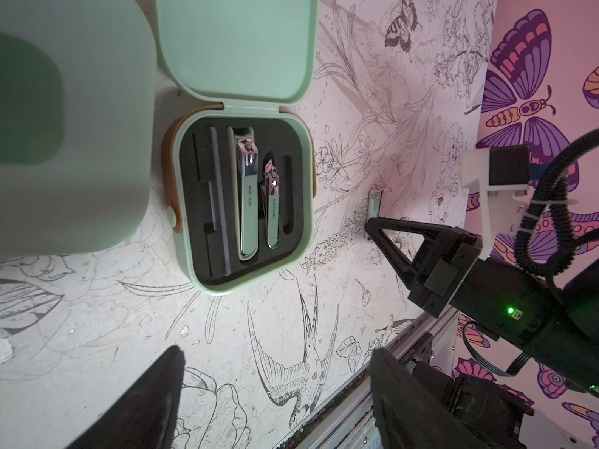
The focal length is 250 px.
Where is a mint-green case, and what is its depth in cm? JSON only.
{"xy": [234, 45], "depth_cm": 15.0}
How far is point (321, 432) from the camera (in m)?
0.299
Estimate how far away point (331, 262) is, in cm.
26.8
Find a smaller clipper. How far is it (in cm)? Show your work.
Position in the image: (270, 191)
Edges: (270, 159), (270, 247)
Apparent span = 247 - 159 = 88 px
Physical span ≈ 6.1 cm
Depth = focal length * physical span / apparent span = 250 * 6.1 / 88 = 17.3 cm
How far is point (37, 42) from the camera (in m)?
0.091
